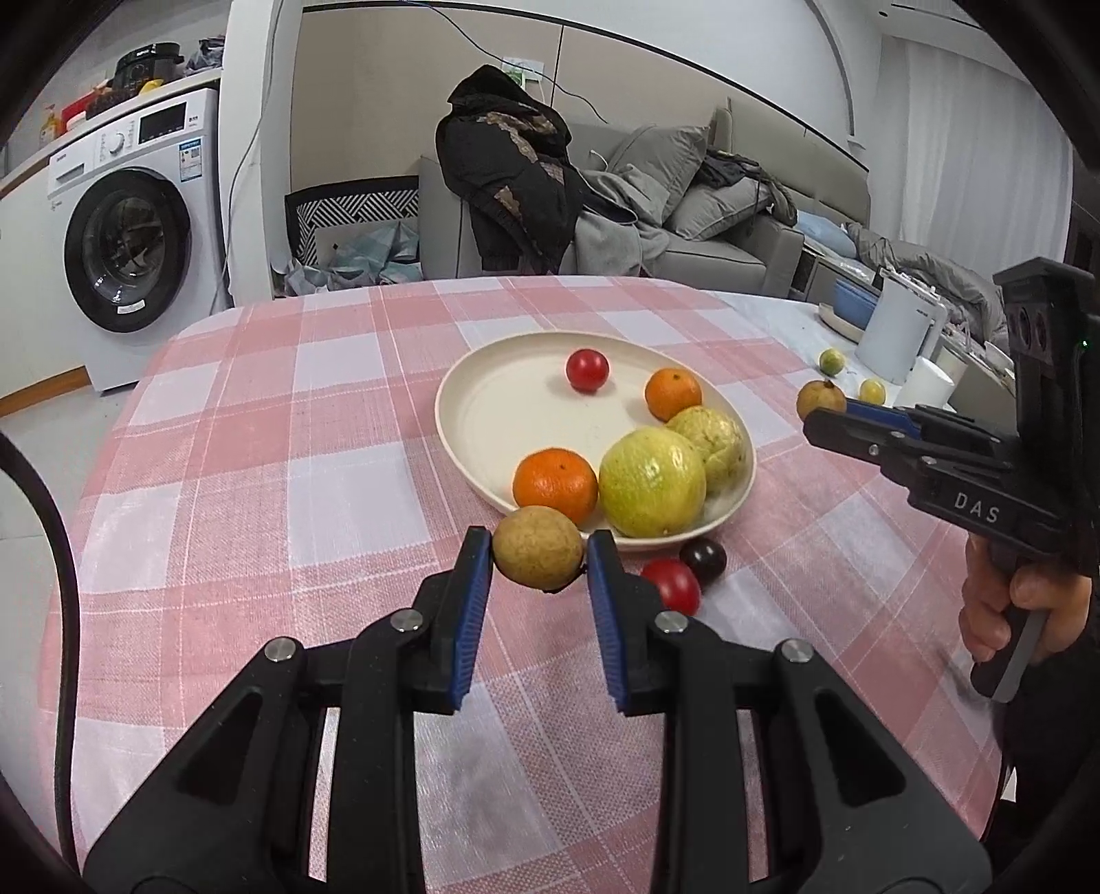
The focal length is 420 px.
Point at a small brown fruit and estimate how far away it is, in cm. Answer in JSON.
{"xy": [536, 544], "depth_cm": 11.0}
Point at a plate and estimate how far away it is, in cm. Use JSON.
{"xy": [506, 401], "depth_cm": 28.0}
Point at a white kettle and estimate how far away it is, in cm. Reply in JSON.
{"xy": [892, 336], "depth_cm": 65.7}
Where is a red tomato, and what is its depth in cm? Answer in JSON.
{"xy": [681, 594], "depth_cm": 16.0}
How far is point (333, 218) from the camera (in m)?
1.343
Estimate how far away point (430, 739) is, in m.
0.122
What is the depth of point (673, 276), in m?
1.209
